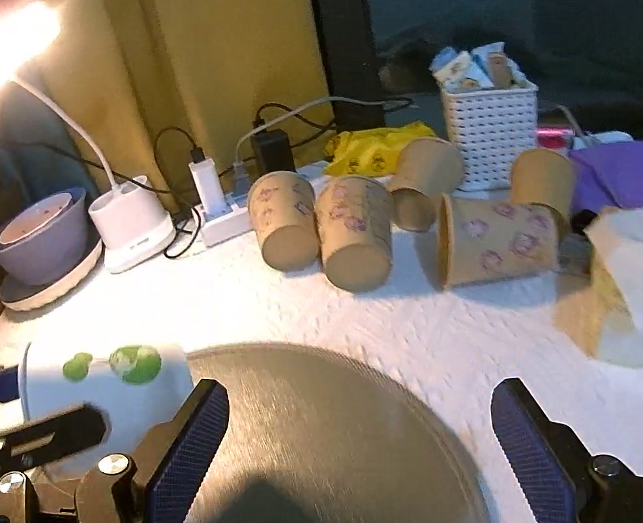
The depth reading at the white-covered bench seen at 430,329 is 27.3 centimetres.
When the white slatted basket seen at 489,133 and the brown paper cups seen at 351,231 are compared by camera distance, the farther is the white slatted basket.
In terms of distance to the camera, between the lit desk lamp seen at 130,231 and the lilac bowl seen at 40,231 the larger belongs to the lit desk lamp.
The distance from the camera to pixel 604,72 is 57.3 centimetres.
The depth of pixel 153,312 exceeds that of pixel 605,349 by 16.7 centimetres.
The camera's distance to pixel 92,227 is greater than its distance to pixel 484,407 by 27.2 centimetres.
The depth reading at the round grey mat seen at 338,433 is 21.8 centimetres.
